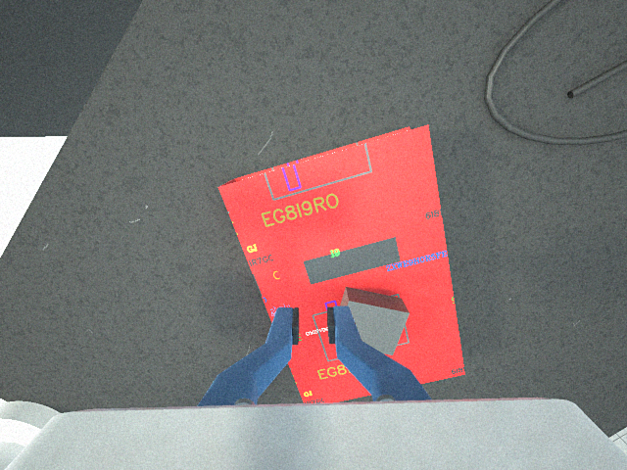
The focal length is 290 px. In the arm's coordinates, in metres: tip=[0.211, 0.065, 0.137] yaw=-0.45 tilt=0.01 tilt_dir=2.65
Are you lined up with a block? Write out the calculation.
Block: pixel (377, 317)
Spot straight below the gripper: (313, 269)
Offset right in the picture ≈ 0.038 m
Offset up in the picture ≈ -0.024 m
Picture right, in the arm's axes = (cos(yaw), sin(yaw)) = (cos(-0.45), sin(-0.45)) = (0.900, -0.435)
Picture up, in the arm's axes = (-sin(yaw), cos(yaw)) = (0.435, 0.900)
Move = offset right × picture right + offset up × picture up = 0.038 × (0.900, -0.435) + (-0.024) × (0.435, 0.900) = (0.024, -0.038) m
Target = tip + move = (0.211, 0.065) + (0.024, -0.038) = (0.235, 0.027) m
Length of the move = √(0.024² + (-0.038)²) = 0.045 m
Lined up (within 0.02 m)? 0.045 ≥ 0.02, so no
